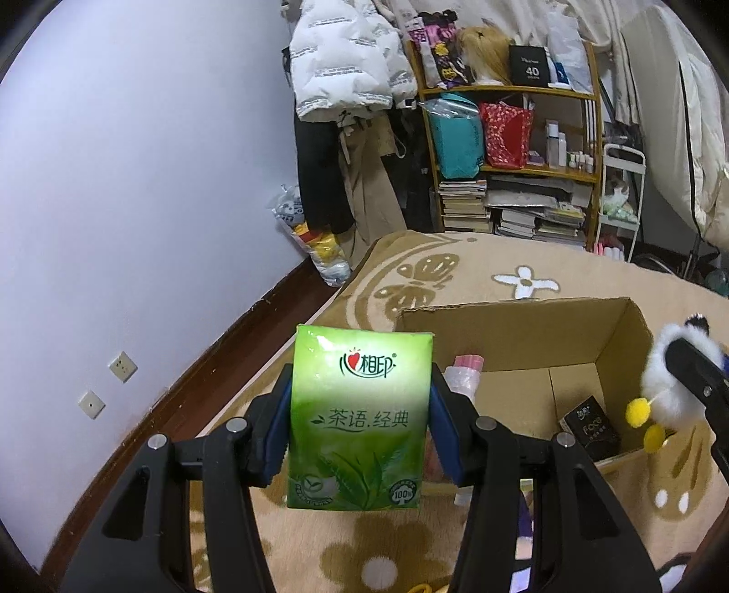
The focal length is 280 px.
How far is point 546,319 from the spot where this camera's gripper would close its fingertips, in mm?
194

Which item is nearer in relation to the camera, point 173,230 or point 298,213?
point 173,230

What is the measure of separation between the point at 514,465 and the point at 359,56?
929mm

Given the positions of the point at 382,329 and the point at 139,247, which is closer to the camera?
the point at 382,329

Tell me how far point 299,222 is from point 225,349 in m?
0.606

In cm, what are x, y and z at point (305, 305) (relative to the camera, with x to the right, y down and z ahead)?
(-26.1, 3.5, 131.6)

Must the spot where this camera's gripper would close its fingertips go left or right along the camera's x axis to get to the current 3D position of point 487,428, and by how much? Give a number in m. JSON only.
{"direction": "right", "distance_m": 0.038}

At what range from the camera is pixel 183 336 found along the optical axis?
91.4 centimetres

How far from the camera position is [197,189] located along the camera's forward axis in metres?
0.840

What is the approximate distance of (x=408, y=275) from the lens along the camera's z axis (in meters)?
0.504

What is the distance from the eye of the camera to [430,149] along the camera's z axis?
972 millimetres

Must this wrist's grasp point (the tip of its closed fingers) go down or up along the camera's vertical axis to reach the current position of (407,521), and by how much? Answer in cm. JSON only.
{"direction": "down", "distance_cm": 17.0}

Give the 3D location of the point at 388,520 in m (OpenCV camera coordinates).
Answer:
(0.026, 0.206, 0.200)

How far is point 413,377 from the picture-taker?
0.097 m

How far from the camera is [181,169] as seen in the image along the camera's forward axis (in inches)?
30.16

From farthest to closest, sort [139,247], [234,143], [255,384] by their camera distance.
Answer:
[234,143] → [139,247] → [255,384]

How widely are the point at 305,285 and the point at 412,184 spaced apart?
69.1 centimetres

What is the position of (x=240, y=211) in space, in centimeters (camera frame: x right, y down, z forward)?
(-47.8, -34.3, 101.4)

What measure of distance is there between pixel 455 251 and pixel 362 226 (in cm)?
69.4

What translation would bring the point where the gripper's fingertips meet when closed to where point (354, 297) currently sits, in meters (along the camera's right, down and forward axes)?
(-0.011, -0.036, 0.365)

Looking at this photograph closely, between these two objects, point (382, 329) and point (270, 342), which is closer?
point (382, 329)

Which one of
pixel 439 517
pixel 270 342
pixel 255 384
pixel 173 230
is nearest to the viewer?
pixel 439 517

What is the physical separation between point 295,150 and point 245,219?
402 mm

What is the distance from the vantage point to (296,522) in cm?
20.9

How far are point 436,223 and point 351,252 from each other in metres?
0.400

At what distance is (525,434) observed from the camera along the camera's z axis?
22.5cm

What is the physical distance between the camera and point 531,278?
1.310 feet
